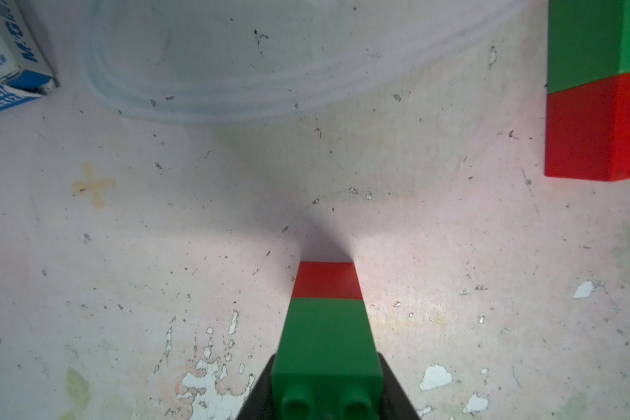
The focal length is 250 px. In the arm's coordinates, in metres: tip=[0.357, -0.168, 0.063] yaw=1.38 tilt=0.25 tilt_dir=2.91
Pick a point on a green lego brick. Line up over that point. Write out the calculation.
Green lego brick: pixel (327, 372)
Where the gripper would land: (325, 287)
Gap right in the picture ~ 0.000 m
Gap up in the picture ~ 0.016 m (measured in the arm's xy plane; from this camera angle, the point appears below the landing spot)
Picture right, in the arm's axes = (cos(yaw), sin(yaw)) = (cos(1.38), sin(1.38)) = (0.190, 0.982)
Picture up, in the arm's axes = (-sin(yaw), cos(yaw)) = (-0.982, 0.190)
Move = gap right * picture right + gap up * picture up = 0.000 * (0.190, 0.982) + 0.016 * (-0.982, 0.190) = (-0.016, 0.003) m
New position = tip + move = (0.357, -0.168) + (-0.016, 0.003) = (0.341, -0.165) m
Distance to move = sqrt((-0.016)**2 + 0.003**2) = 0.016 m
Lined up already (within 0.02 m)? 0.016 < 0.02, so yes
